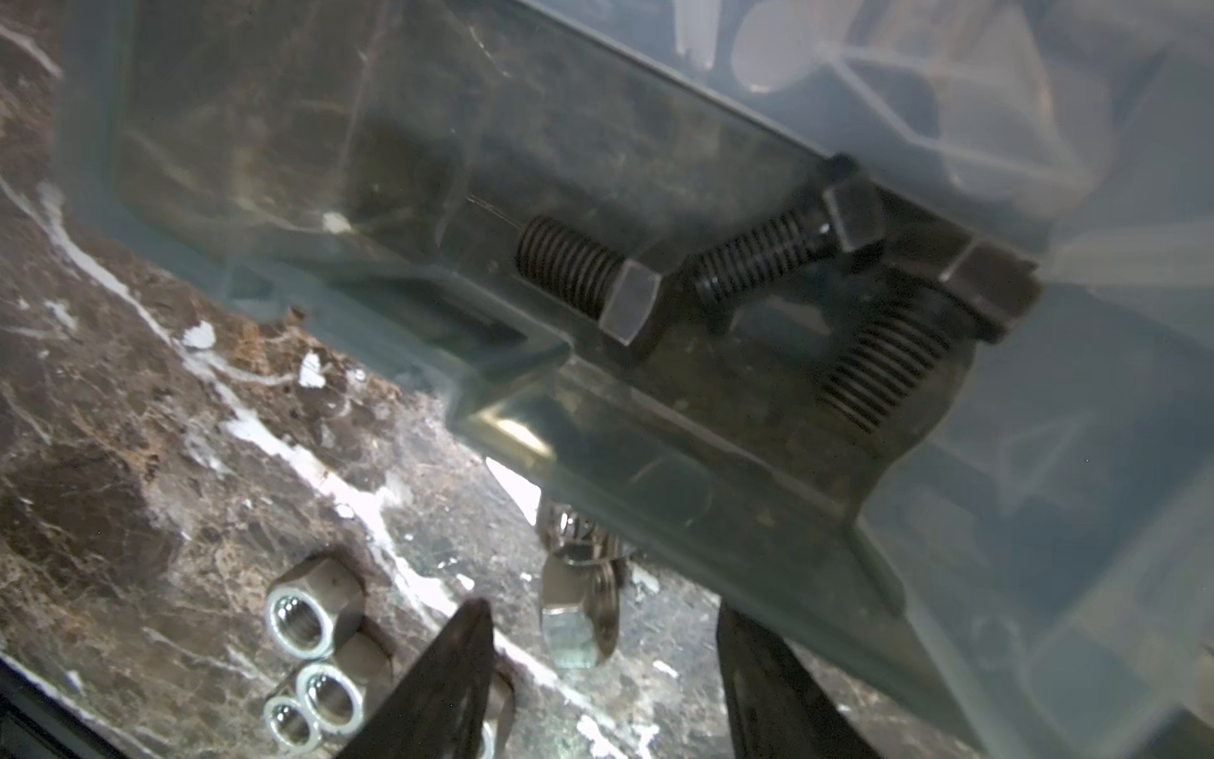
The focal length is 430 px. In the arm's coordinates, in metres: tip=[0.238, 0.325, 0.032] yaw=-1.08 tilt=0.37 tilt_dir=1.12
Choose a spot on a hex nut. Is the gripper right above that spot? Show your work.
Hex nut: pixel (579, 591)
Spot straight below the gripper: (601, 622)
Gap right in the picture ≈ -0.005 m
Gap up in the picture ≈ 0.005 m
Picture right, in the arm's axes = (cos(yaw), sin(yaw)) = (cos(-1.08), sin(-1.08)) = (0.471, -0.882)
Picture up, in the arm's axes = (-sin(yaw), cos(yaw)) = (0.882, 0.471)
Move = gap right × picture right + gap up × picture up = -0.005 × (0.471, -0.882) + 0.005 × (0.882, 0.471) = (0.002, 0.007) m
Goal = tip + move = (0.238, 0.325) + (0.002, 0.007) = (0.240, 0.332) m
Length of the move = √(0.002² + 0.007²) = 0.007 m
Lined up (within 0.02 m)? 0.007 < 0.02, so yes
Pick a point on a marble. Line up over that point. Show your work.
Marble: pixel (191, 465)
Spot straight below the gripper: (601, 622)
Gap right in the picture ≈ -0.140 m
Gap up in the picture ≈ 0.016 m
Picture right, in the arm's axes = (cos(yaw), sin(yaw)) = (cos(-1.08), sin(-1.08)) = (0.471, -0.882)
Picture up, in the arm's axes = (-sin(yaw), cos(yaw)) = (0.882, 0.471)
Move = gap right × picture right + gap up × picture up = -0.140 × (0.471, -0.882) + 0.016 × (0.882, 0.471) = (-0.052, 0.131) m
Goal = tip + move = (0.238, 0.325) + (-0.052, 0.131) = (0.186, 0.456) m
Length of the move = √((-0.052)² + 0.131²) = 0.141 m
Already lined up (within 0.02 m)? 0.141 ≥ 0.02, so no
